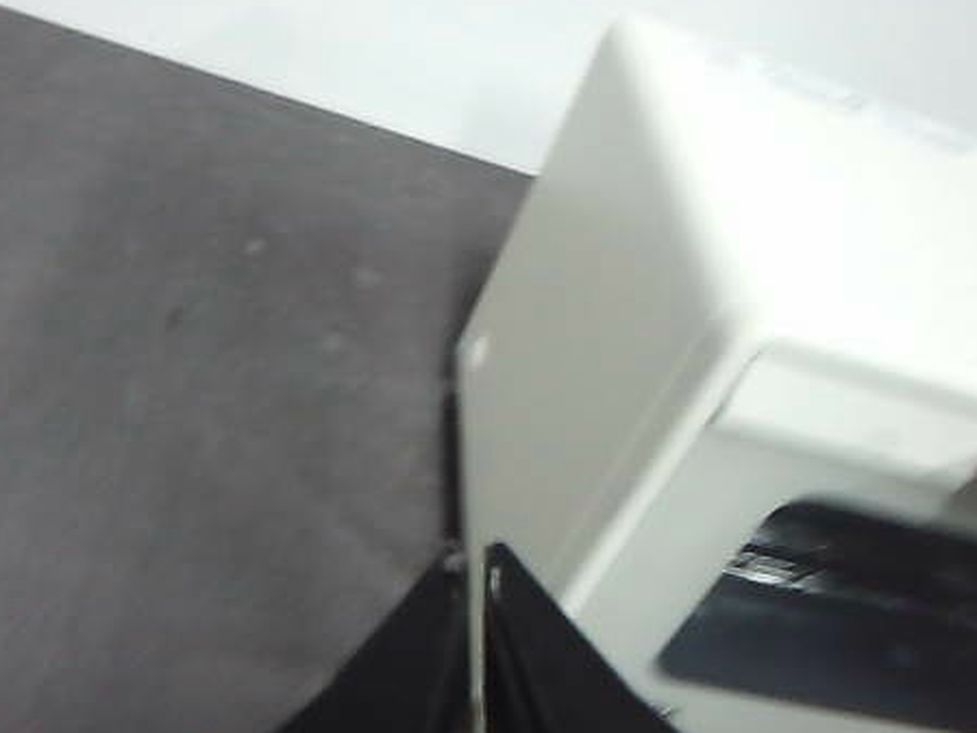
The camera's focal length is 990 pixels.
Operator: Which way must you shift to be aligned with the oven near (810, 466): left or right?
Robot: Right
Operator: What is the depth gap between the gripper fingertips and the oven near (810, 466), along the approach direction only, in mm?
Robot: 123 millimeters
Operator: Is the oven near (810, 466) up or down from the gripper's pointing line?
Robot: Down
